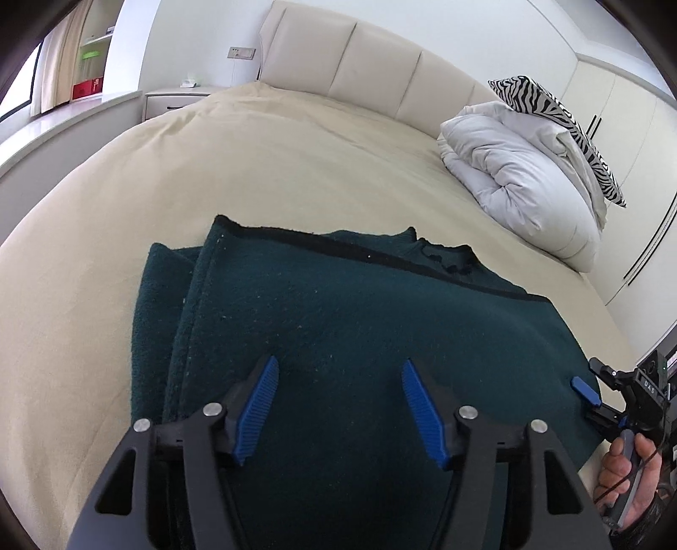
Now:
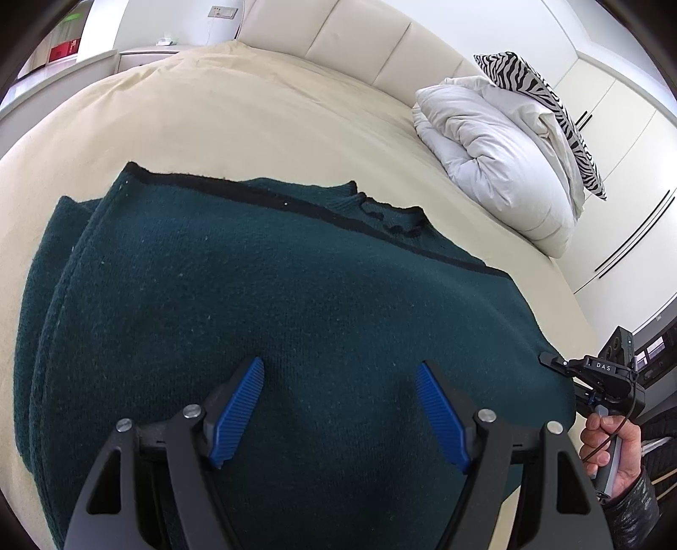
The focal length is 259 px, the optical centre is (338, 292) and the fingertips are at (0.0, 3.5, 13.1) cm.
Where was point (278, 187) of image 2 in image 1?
[357, 239]
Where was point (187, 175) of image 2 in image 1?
[277, 229]
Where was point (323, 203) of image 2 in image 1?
[395, 252]
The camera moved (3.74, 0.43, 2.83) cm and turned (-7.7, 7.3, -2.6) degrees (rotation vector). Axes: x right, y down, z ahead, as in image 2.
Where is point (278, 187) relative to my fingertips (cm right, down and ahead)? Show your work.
Same point in image 1: (357, 239)
Lens distortion: too large to triangulate
Depth ≈ 18.1 cm
Right of the camera ≈ -4.6 cm
Down from the camera ≈ -8.0 cm
Offset = (right, down, depth) − fingertips = (-4.6, -8.0, 18.1) − (0.0, 3.5, 13.1) = (-4.6, -11.5, 5.0) cm
Would closing now pinch that exact spot? no
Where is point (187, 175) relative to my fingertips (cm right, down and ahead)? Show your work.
Same point in image 1: (277, 229)
Lens distortion: too large to triangulate
Depth ≈ 13.9 cm
Right of the camera ≈ -10.1 cm
Down from the camera ≈ -7.8 cm
Offset = (right, down, depth) − fingertips = (-10.1, -7.8, 13.9) − (0.0, 3.5, 13.1) = (-10.1, -11.3, 0.8) cm
Would closing now pinch that exact spot? no
